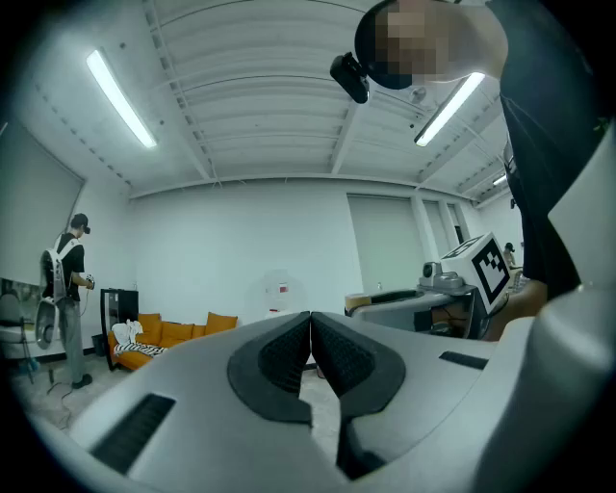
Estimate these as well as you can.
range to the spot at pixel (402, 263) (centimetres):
240.6
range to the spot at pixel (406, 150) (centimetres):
192.3
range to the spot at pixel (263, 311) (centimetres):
177.3
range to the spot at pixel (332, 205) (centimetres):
229.8
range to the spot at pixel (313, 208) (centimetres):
223.7
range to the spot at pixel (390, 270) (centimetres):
233.2
